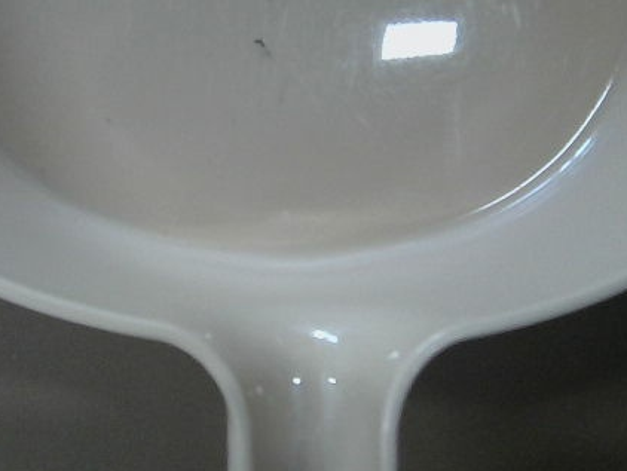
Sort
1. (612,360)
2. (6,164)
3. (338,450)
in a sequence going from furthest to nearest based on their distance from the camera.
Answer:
(612,360) → (6,164) → (338,450)

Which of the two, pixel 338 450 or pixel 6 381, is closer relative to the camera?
pixel 338 450

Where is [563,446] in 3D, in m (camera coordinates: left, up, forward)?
(-0.077, -0.065, 0.219)

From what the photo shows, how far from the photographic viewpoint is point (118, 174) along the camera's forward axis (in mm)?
191

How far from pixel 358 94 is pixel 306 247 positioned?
0.04 metres

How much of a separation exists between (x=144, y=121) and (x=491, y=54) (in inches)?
3.85

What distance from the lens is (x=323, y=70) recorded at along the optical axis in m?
0.19

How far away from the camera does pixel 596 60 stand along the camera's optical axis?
201 mm

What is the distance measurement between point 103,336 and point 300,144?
8.3 cm

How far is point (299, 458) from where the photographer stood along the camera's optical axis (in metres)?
0.16

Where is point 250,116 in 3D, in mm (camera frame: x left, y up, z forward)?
(18, 33, 192)

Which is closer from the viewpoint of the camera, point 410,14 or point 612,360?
point 410,14

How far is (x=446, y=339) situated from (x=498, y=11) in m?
0.09

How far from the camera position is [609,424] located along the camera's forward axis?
22.0cm

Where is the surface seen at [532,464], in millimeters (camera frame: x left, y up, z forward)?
(-67, -70, 219)

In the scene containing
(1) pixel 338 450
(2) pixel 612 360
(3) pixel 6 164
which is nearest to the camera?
(1) pixel 338 450

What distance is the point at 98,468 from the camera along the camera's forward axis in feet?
0.69

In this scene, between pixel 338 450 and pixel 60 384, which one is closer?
pixel 338 450

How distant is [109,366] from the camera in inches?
8.14

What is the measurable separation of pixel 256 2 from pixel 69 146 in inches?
2.58

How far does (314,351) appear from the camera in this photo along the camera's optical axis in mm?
164

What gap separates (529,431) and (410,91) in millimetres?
110

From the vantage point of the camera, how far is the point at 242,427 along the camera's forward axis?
0.517ft
